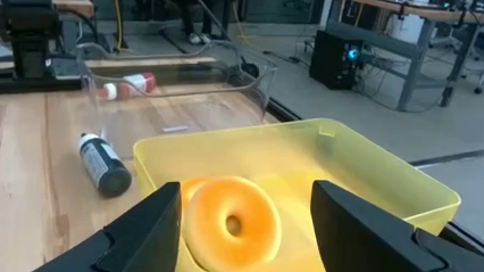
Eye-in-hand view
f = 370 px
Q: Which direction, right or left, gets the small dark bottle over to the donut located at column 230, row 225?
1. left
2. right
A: 2
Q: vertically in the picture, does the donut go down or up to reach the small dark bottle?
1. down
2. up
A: 2
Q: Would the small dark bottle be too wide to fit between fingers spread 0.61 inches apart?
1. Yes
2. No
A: 1
